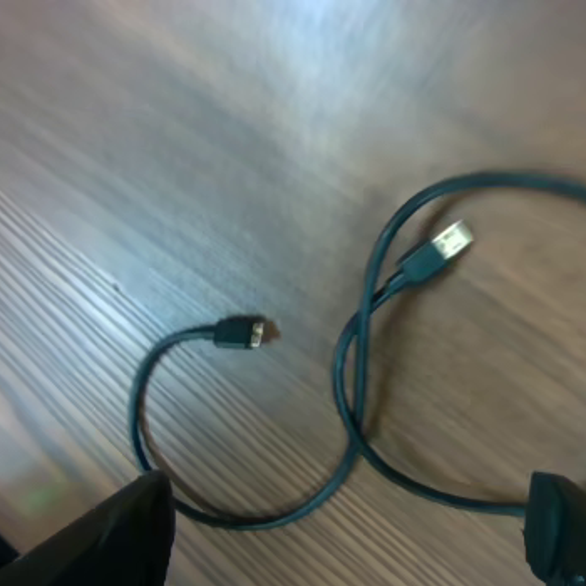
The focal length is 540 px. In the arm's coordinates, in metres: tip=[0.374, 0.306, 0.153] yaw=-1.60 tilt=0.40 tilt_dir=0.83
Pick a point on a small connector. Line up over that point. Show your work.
Small connector: pixel (238, 328)
Spot straight below the gripper: (468, 322)
Error right in the image ≈ -0.116 m
Error up in the image ≈ -0.012 m
Image right, in the arm's axes = (cos(yaw), sin(yaw)) = (cos(-1.60), sin(-1.60)) = (-0.029, -1.000)
Image up, in the arm's axes = (-sin(yaw), cos(yaw)) = (1.000, -0.029)
Move = error right · image right + error up · image up = -0.116 · (-0.029, -1.000) + (-0.012) · (1.000, -0.029) = (-0.009, 0.116) m
Goal = tip + move = (0.374, 0.306) + (-0.009, 0.116) = (0.365, 0.422) m
Distance to move = √((-0.009)² + 0.116²) = 0.116 m
Lined up already (within 0.02 m)? 0.116 ≥ 0.02, so no
